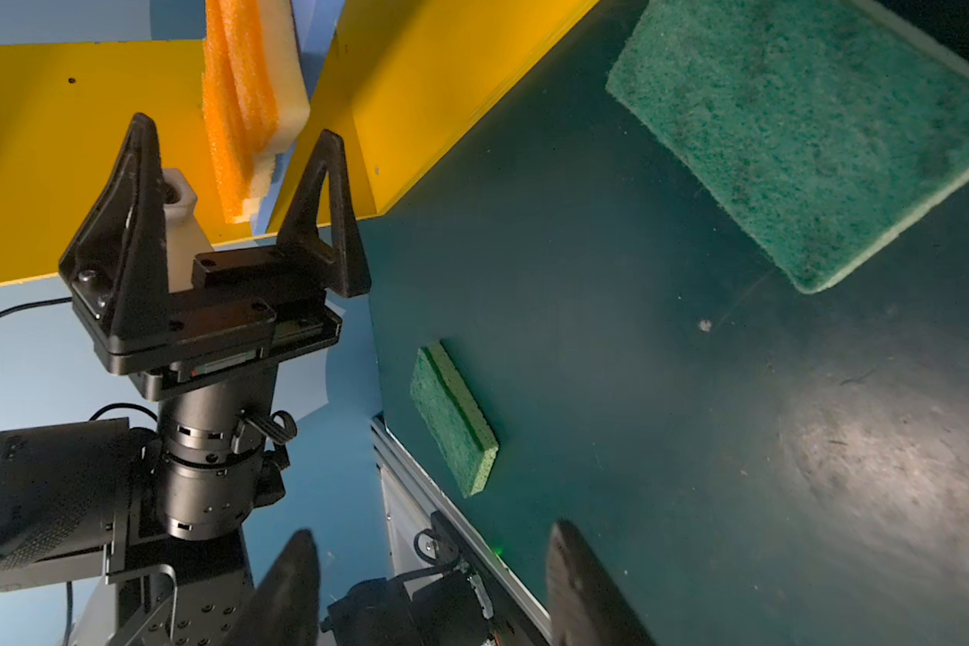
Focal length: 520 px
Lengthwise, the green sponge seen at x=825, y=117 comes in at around 115 mm.
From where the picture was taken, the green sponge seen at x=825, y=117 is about 161 mm away.
